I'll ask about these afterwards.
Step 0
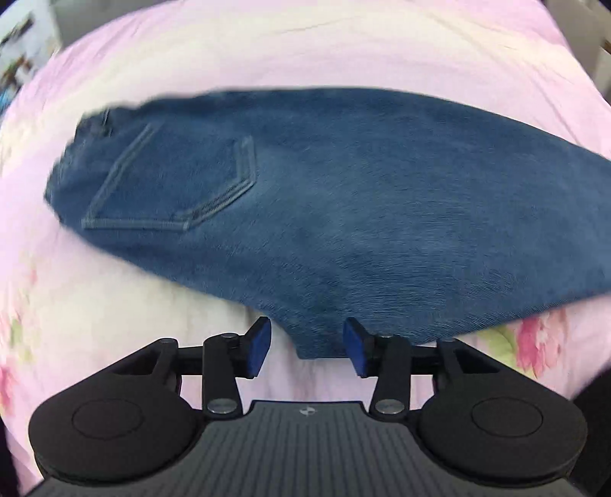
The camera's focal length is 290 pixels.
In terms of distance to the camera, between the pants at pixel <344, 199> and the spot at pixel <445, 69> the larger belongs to the spot at pixel <445, 69>.
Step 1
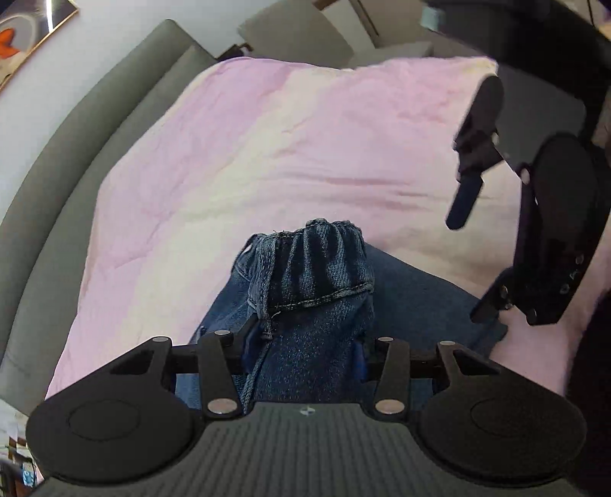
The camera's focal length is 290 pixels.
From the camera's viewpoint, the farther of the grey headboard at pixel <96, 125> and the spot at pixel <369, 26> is the spot at pixel <369, 26>.
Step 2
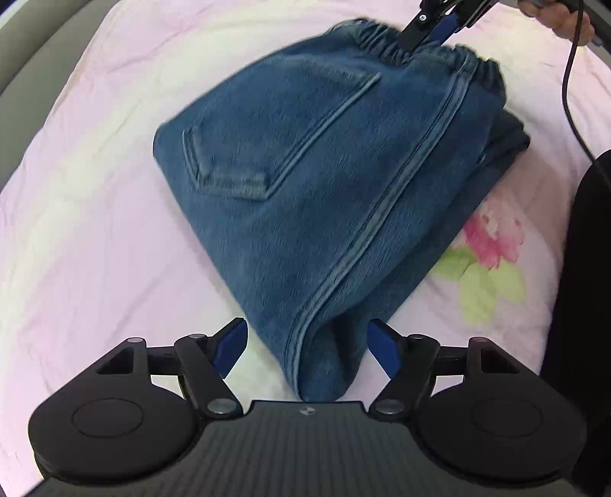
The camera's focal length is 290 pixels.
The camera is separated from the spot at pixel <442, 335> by 17.4cm.
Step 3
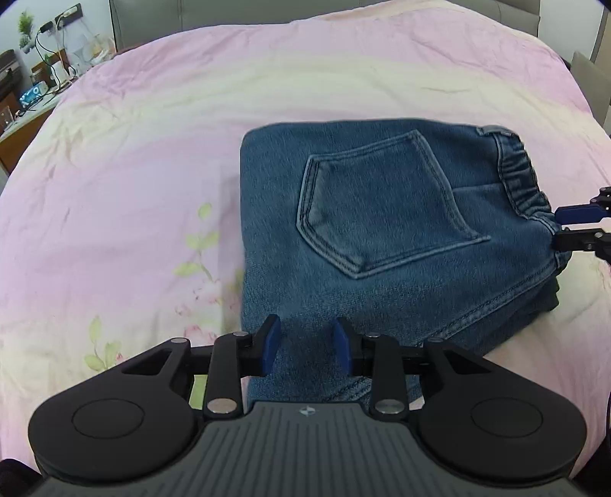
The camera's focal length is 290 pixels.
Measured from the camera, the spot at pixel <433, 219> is 22.9cm away.
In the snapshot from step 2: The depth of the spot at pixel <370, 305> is 17.7cm.
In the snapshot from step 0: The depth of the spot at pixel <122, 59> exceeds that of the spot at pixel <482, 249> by 21.3cm.
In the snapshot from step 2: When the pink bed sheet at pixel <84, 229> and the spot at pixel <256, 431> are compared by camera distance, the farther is the pink bed sheet at pixel <84, 229>.
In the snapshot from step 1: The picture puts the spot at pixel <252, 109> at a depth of 70.0cm.
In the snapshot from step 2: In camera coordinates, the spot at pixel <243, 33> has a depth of 39.6cm.
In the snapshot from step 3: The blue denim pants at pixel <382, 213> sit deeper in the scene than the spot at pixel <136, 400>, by 17.9cm.
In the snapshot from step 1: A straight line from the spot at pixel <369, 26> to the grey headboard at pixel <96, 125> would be 167.4cm long.
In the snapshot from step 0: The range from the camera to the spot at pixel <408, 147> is 21.4cm.
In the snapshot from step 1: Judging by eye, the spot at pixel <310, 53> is 107.5cm from the camera.
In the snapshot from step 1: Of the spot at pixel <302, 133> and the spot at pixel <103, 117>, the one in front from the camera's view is the spot at pixel <302, 133>.
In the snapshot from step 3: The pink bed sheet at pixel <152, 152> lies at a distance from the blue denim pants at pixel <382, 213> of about 35.3cm.
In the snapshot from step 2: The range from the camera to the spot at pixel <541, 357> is 14.8cm.
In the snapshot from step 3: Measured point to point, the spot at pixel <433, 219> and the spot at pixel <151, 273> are 27.7cm apart.
